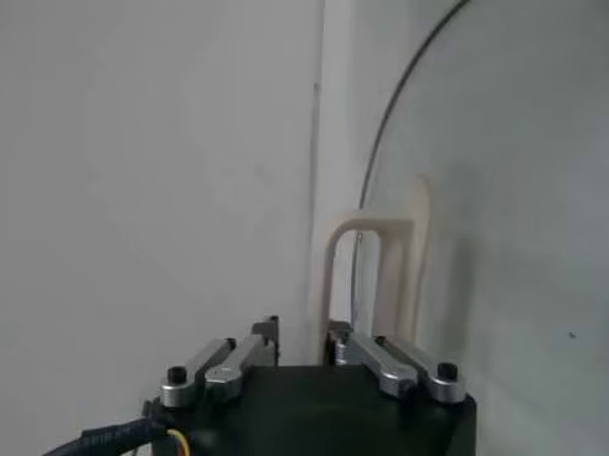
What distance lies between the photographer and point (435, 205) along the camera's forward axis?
0.24m

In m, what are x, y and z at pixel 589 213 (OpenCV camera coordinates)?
(0.092, -0.005, 0.137)

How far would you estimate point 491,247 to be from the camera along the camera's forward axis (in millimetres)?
183

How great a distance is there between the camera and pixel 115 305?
521 millimetres

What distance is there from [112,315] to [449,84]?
0.49m

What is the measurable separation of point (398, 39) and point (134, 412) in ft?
1.85

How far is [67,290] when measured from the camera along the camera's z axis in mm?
506

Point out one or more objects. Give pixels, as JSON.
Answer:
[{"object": "handle", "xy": [373, 268]}]

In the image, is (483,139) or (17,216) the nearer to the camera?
(483,139)

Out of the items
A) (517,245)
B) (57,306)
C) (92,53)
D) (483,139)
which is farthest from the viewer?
(57,306)

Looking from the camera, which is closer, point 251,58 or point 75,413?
point 251,58

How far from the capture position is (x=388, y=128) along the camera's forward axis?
0.957ft

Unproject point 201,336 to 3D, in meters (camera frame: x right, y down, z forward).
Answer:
(-0.142, 0.149, 0.550)

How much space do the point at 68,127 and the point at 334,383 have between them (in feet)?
1.51

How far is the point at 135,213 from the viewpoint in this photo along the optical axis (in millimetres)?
503

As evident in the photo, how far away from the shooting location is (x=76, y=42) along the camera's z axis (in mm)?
454

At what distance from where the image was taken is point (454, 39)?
21.3 cm

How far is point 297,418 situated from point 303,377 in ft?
0.10
